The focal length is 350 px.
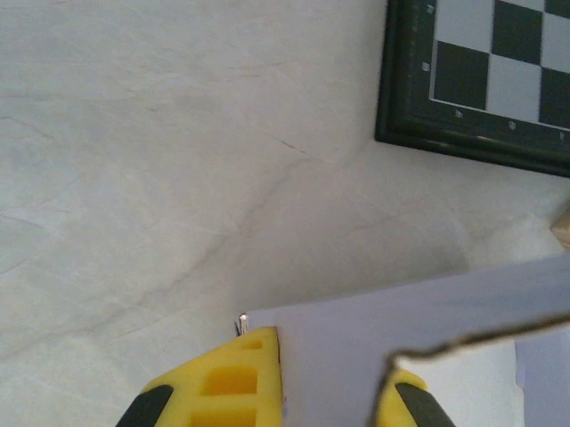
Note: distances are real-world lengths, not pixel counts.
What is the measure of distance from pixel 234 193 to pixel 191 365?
6.57 inches

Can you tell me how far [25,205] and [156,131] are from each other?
0.089m

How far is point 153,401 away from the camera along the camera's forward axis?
5.8 cm

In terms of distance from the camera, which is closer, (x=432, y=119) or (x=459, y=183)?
(x=432, y=119)

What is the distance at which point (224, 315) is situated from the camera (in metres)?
0.223

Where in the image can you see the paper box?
[427, 311]

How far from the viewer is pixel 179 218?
0.732 feet

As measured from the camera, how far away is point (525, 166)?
0.270 meters

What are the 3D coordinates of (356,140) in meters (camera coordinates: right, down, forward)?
(0.055, -0.053, 0.250)

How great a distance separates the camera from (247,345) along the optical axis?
79 mm

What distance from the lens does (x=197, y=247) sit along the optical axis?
224mm

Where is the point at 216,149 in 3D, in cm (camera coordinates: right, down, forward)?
(-4.2, -4.3, 23.1)

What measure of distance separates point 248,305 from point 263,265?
0.090 feet

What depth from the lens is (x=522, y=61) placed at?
23.3 cm

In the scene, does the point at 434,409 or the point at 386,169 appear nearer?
the point at 434,409

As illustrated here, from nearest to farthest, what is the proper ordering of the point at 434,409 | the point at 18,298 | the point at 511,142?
the point at 434,409
the point at 18,298
the point at 511,142

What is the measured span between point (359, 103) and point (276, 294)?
0.148m

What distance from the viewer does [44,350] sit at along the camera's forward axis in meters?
0.203
